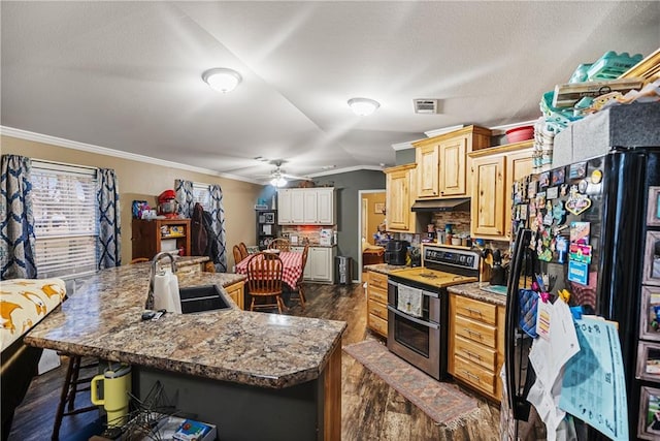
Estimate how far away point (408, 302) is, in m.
2.842
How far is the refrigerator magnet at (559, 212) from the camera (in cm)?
103.8
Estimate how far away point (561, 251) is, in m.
1.010
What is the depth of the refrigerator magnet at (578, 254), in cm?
92.7
